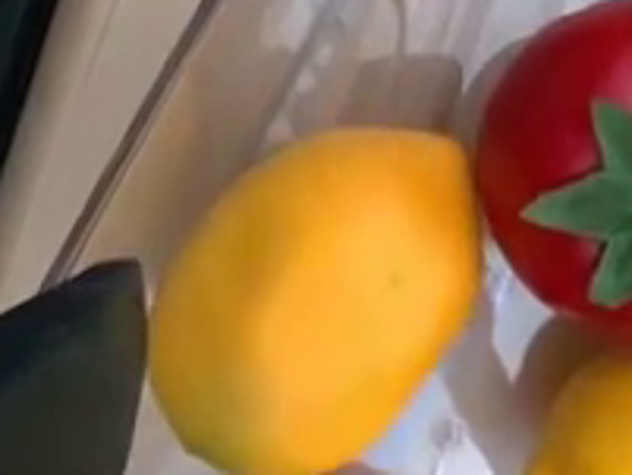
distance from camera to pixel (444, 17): 9.5 inches
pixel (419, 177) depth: 7.7 inches
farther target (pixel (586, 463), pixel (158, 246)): Pixel (158, 246)
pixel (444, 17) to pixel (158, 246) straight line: 3.5 inches
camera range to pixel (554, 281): 7.6 inches
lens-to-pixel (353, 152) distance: 7.7 inches
